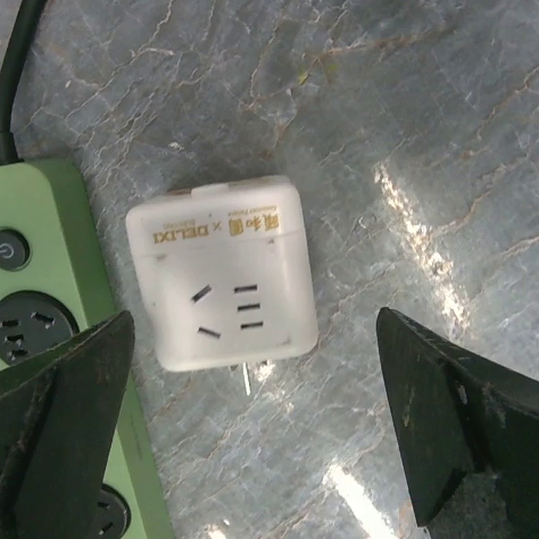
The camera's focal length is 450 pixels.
Compared with the white cube adapter, is the gripper farther left? Answer yes or no. -> no
From the green power strip at (22, 215), in which camera directions and by how much does the white cube adapter at (220, 249) lie? Left/right, up/down, forward/back please. (in inches) -> right 3.0 inches; down 0.6 inches; back 1.1 inches
